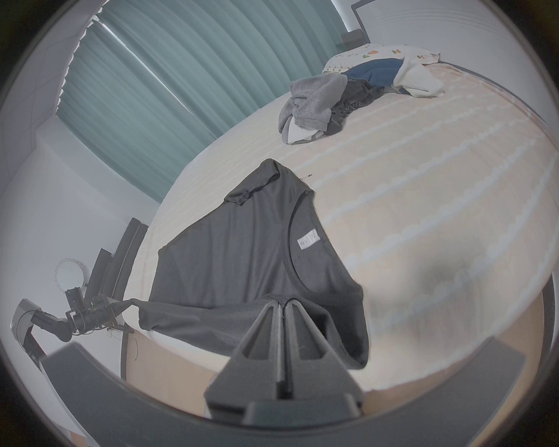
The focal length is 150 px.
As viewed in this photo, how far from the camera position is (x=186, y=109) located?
46.94 inches

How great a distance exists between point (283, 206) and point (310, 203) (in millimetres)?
51

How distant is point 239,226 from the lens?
31.3cm

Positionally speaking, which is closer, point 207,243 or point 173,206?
point 207,243

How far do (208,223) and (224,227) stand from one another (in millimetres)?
90

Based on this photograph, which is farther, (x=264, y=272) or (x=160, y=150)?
(x=160, y=150)

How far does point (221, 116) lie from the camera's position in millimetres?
1319

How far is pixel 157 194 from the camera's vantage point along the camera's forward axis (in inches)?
81.89

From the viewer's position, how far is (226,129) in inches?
56.94

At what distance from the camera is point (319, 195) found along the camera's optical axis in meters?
0.252

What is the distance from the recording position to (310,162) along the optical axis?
0.312 metres

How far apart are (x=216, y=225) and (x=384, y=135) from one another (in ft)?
1.442

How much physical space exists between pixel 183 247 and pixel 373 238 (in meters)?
0.475

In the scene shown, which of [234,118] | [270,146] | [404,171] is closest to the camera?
[404,171]

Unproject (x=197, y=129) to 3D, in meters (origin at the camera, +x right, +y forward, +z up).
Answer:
(-0.905, 1.394, 1.049)

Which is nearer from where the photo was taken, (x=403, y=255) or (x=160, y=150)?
(x=403, y=255)

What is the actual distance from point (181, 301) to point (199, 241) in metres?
0.160

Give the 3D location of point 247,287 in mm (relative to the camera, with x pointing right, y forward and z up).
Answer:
(-49, 226, -102)

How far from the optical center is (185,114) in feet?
4.037

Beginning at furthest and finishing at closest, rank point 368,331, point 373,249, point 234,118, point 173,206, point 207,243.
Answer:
point 234,118 > point 173,206 > point 207,243 > point 373,249 > point 368,331

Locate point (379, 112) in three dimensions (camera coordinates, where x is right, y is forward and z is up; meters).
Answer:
(0.256, 0.287, 0.282)

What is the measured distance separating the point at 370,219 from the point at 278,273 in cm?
14.9

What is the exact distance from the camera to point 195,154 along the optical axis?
164.5 centimetres
